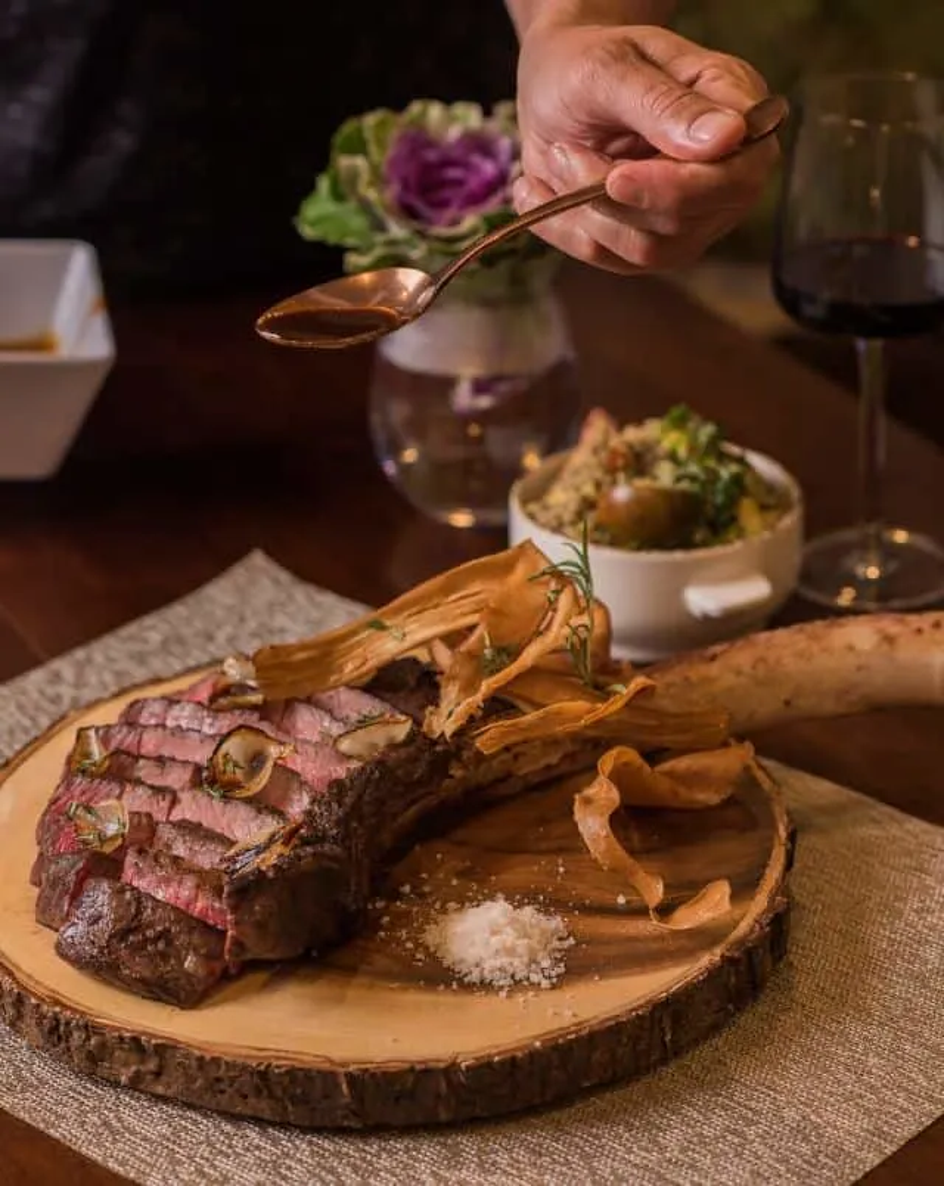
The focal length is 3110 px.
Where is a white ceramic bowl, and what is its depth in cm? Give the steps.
Location: (680, 576)
Opposite edges: (509, 540), (792, 587)
Apparent span = √((792 - 509)² + (587 - 540)²) = 287 px
Actual span ≈ 11.5 cm
Distance from the camera = focal length · actual span / apparent span = 3110 · 11.5 / 287 = 124.6 cm
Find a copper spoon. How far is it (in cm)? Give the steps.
Location: (415, 285)
Opposite edges: (269, 338), (786, 108)
Apparent span = √((786 - 269)² + (338 - 108)²) = 566 px
Actual span ≈ 21.0 cm
Distance from the camera = focal length · actual span / apparent span = 3110 · 21.0 / 566 = 115.4 cm
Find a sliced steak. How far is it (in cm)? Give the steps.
Location: (261, 838)
Opposite edges: (49, 913), (598, 745)
Apparent span = √((598 - 49)² + (913 - 745)²) = 574 px
Actual span ≈ 19.2 cm
Distance from the camera = focal length · actual span / apparent span = 3110 · 19.2 / 574 = 104.0 cm
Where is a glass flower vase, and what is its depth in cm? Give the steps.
Location: (474, 400)
Opposite edges: (415, 506), (542, 285)
Apparent span = √((542 - 415)² + (506 - 285)²) = 255 px
Actual span ≈ 11.4 cm
Distance from the camera = focal length · actual span / apparent span = 3110 · 11.4 / 255 = 139.0 cm
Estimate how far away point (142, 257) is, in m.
1.705
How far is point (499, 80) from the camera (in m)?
1.757
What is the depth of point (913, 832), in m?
1.139
